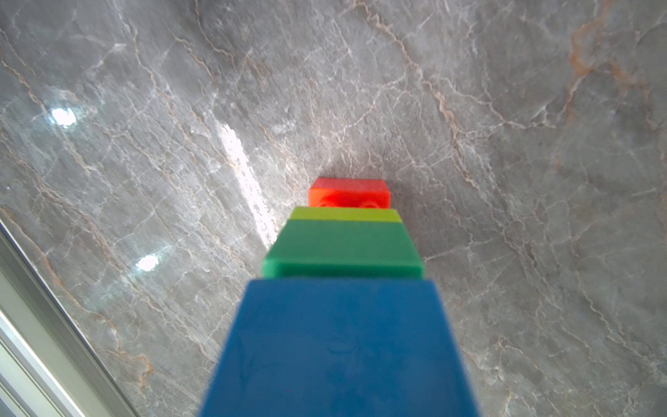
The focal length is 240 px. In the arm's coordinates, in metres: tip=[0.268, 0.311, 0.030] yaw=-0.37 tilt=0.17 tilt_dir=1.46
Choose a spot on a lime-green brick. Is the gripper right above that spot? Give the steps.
Lime-green brick: at (304, 213)
Going straight down, the gripper lands at: (341, 293)
Error right in the image ≈ -0.011 m
Error up in the image ≈ 0.050 m
Image right, in the arm's axes = (cos(yaw), sin(yaw)) = (cos(-0.37), sin(-0.37)) = (0.932, -0.362)
Image up, in the arm's axes = (-sin(yaw), cos(yaw)) = (0.362, 0.932)
Move = error right × image right + error up × image up = -0.011 × (0.932, -0.362) + 0.050 × (0.362, 0.932) = (0.008, 0.051) m
Target = tip + move = (0.268, 0.311) + (0.008, 0.051) = (0.276, 0.362) m
Length of the move = √(0.008² + 0.051²) = 0.052 m
Lined up (within 0.02 m)? 0.052 ≥ 0.02, so no
